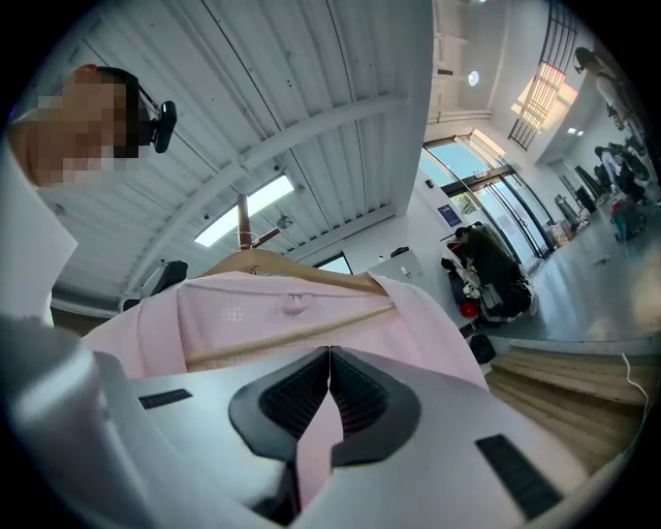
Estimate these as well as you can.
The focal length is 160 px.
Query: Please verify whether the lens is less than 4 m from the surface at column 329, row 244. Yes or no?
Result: Yes
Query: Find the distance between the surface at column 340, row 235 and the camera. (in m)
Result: ~2.759 m
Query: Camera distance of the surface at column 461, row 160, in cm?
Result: ~287.6 cm
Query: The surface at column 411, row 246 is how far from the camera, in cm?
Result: ~244.9 cm
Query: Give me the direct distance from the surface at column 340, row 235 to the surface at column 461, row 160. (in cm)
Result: ~389.6 cm
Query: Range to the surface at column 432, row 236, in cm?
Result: ~237.9 cm
